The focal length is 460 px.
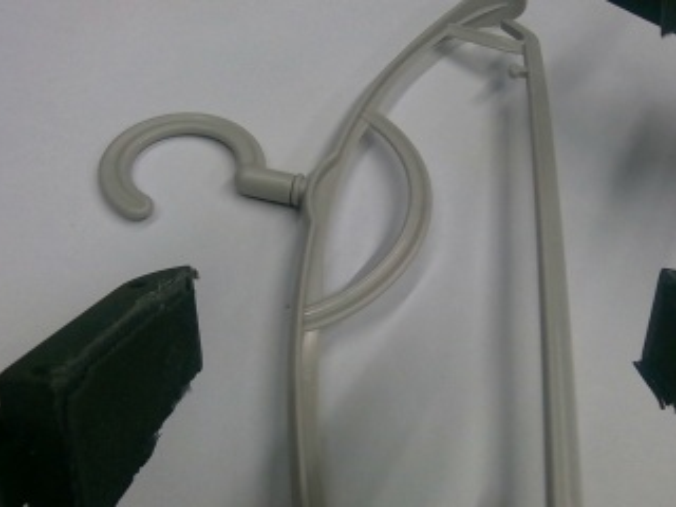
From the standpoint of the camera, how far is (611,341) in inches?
7.39

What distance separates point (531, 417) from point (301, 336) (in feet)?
0.30

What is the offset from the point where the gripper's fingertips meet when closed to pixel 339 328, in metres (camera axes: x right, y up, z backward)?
(-0.019, -0.021, -0.063)

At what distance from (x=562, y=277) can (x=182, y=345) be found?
6.95 inches

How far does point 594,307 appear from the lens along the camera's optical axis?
0.20 metres

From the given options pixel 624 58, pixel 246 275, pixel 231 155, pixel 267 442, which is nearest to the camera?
pixel 267 442

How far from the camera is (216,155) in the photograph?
8.49 inches

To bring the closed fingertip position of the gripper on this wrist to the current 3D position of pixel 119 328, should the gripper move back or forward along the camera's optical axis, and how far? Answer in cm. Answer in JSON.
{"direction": "back", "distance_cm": 4.2}

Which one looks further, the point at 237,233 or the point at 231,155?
the point at 231,155

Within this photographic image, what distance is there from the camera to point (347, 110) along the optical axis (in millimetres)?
246

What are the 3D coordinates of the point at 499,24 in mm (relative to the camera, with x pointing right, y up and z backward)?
(113, 160, -309)

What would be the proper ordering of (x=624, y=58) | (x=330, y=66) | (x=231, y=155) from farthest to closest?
(x=624, y=58), (x=330, y=66), (x=231, y=155)

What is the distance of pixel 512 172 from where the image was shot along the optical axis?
0.778 ft

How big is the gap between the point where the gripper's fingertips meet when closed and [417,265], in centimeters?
8.5

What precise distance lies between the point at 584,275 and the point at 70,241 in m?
0.22

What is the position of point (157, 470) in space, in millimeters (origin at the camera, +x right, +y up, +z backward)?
(-54, -65, -143)

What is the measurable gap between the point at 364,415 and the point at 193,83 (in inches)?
7.24

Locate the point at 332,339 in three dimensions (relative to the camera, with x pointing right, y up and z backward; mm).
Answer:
(-2, -32, -173)

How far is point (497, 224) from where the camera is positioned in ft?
0.71

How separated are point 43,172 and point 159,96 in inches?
2.53

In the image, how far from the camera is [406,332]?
0.18 metres

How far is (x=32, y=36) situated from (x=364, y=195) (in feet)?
0.61

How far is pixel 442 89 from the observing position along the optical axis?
10.54 inches

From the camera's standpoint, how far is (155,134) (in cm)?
21.5

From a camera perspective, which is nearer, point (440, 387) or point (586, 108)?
point (440, 387)

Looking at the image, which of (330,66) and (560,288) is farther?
(330,66)

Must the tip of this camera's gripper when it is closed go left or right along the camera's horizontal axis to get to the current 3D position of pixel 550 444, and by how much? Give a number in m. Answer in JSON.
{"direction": "right", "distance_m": 0.057}
